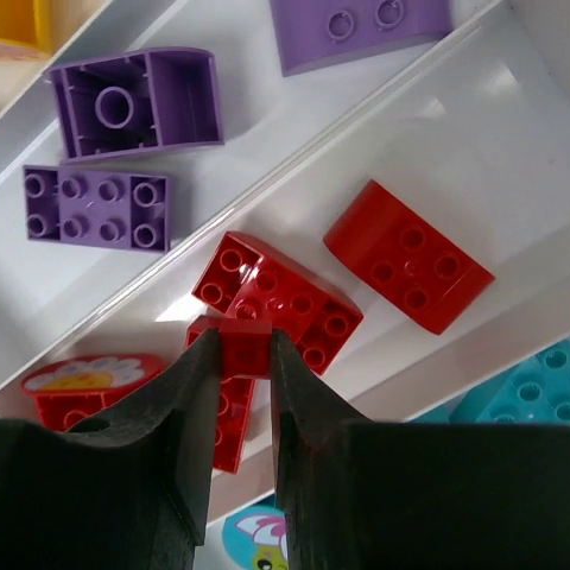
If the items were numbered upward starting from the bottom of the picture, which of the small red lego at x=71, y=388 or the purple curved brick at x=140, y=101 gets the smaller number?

the small red lego

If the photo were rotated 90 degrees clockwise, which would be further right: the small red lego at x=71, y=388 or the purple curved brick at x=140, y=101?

the purple curved brick

